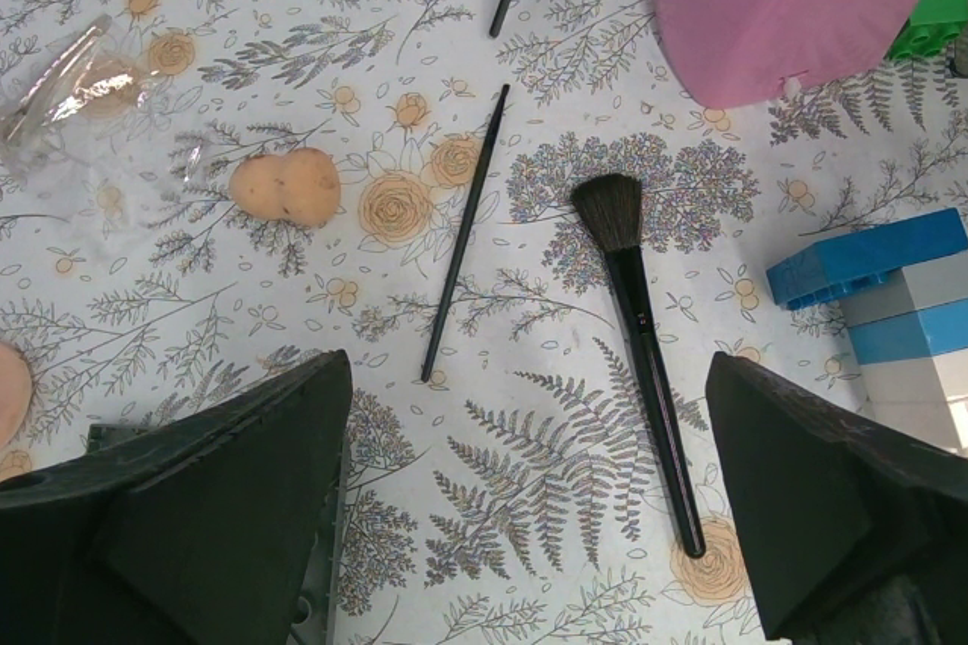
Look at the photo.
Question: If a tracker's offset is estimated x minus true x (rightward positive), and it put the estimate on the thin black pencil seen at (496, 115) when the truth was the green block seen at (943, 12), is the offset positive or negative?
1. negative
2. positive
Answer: 1.

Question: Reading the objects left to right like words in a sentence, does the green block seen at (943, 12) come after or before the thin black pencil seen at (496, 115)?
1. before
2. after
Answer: 2.

